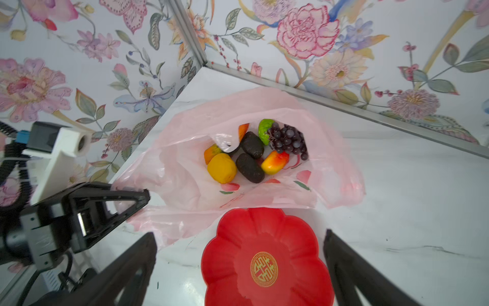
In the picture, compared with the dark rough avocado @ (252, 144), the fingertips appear lower.
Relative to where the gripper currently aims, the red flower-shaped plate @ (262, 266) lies 50 millimetres right and 302 millimetres down.
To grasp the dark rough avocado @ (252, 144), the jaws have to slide right.
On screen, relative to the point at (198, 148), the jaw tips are lower.
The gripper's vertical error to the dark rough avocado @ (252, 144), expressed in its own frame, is 113 millimetres down.
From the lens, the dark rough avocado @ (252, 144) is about 460 millimetres away.
